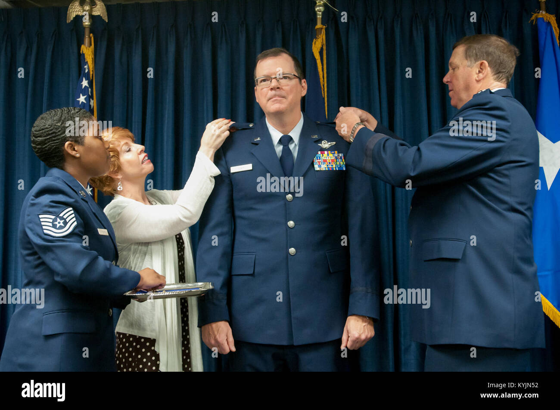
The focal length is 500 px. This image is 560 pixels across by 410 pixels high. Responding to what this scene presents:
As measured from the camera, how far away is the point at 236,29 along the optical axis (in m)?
3.03

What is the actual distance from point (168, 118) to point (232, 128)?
2.43ft

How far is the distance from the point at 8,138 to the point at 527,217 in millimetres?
2939

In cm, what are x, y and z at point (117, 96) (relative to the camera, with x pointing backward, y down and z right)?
(-300, -66, -98)

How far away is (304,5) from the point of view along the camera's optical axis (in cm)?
300

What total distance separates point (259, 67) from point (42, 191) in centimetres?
106

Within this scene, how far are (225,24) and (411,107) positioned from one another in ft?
4.01

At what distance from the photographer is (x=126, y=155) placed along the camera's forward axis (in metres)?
2.26

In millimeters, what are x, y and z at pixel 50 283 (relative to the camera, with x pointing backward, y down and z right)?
(-1644, 259, -758)

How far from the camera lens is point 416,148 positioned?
6.17 feet

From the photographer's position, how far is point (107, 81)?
10.1 feet

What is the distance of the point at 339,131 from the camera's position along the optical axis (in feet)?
7.20

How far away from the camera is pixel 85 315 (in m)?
1.67

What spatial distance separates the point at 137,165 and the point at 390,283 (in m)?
1.53

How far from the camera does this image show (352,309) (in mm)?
2072

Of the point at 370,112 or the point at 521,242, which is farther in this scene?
the point at 370,112

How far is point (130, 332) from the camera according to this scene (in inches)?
82.1

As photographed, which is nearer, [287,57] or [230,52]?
[287,57]

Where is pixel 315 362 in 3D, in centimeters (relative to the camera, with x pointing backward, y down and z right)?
(-207, 65, 15)

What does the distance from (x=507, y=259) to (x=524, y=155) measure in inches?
15.6
